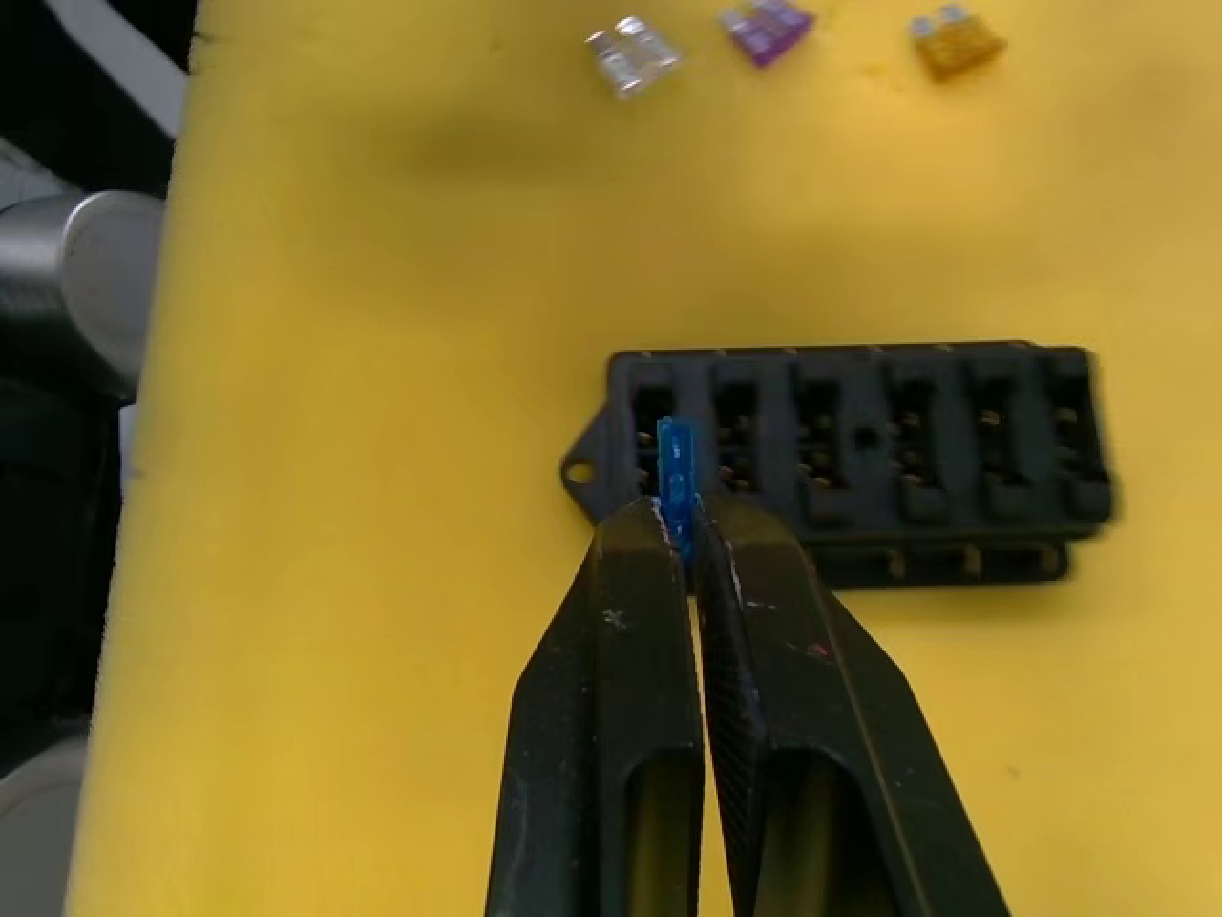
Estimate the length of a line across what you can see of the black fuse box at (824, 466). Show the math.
True size ≈ 9.7 cm
Endpoints: (562, 474), (1104, 459)
Size in pixels = sqrt((1104 - 562)^2 + (474 - 459)^2) = 542 px
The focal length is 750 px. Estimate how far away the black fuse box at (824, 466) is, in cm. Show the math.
Depth = focal length * true size / size in pixels = 750 * 9.7 / 542 = 13.4 cm
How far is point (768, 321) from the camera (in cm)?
16.3
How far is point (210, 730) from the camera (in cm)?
14.3
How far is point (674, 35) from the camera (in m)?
0.18
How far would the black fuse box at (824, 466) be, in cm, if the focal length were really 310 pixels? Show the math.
Depth = focal length * true size / size in pixels = 310 * 9.7 / 542 = 5.5 cm
